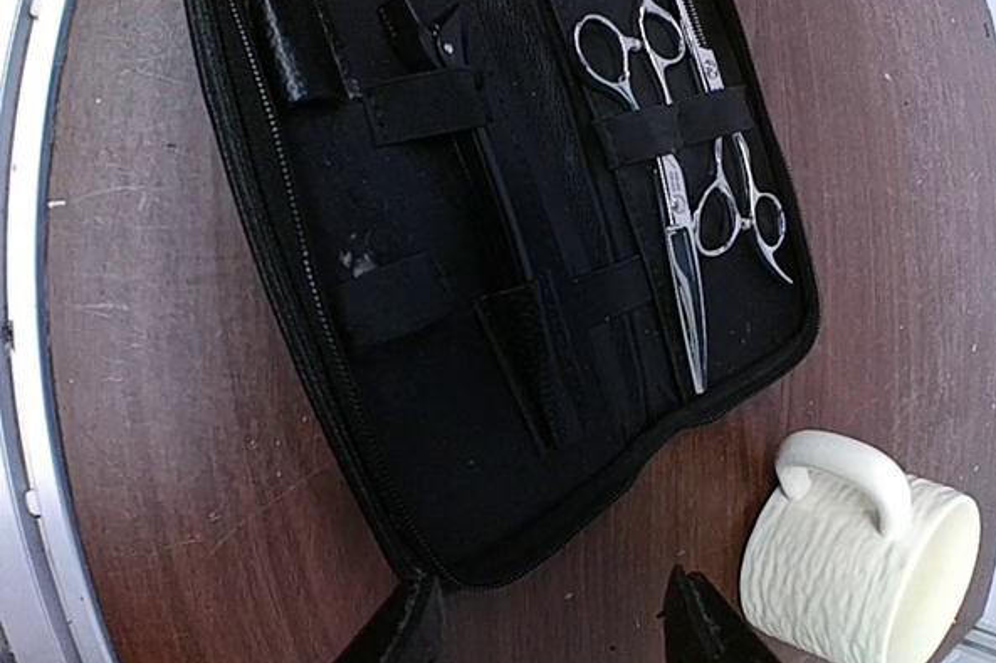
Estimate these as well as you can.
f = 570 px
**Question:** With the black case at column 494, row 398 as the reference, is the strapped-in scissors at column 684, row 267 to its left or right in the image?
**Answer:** right

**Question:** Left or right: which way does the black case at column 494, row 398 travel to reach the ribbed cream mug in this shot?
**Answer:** right

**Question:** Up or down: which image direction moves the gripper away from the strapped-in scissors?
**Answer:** down

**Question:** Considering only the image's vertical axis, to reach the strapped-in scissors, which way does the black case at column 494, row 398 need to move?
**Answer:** up

